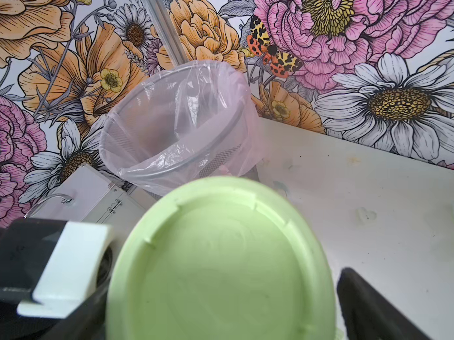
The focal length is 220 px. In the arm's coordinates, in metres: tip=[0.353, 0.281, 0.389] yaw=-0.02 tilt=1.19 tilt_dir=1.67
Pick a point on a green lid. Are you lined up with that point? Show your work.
Green lid: at (221, 271)
Spot straight below the gripper: (235, 278)
Error right in the picture ~ -0.002 m
Error up in the picture ~ 0.000 m
Picture right, in the arm's axes = (cos(yaw), sin(yaw)) = (cos(-0.02), sin(-0.02)) = (1.000, -0.020)
Picture up, in the arm's axes = (-sin(yaw), cos(yaw)) = (0.020, 1.000)
Move = error right * picture right + error up * picture up = -0.002 * (1.000, -0.020) + 0.000 * (0.020, 1.000) = (-0.002, 0.000) m
New position = tip + move = (0.353, 0.281) + (-0.002, 0.000) = (0.351, 0.281) m
Length of the move = sqrt((-0.002)**2 + 0.000**2) = 0.002 m
Lined up (within 0.02 m)? 0.002 < 0.02, so yes
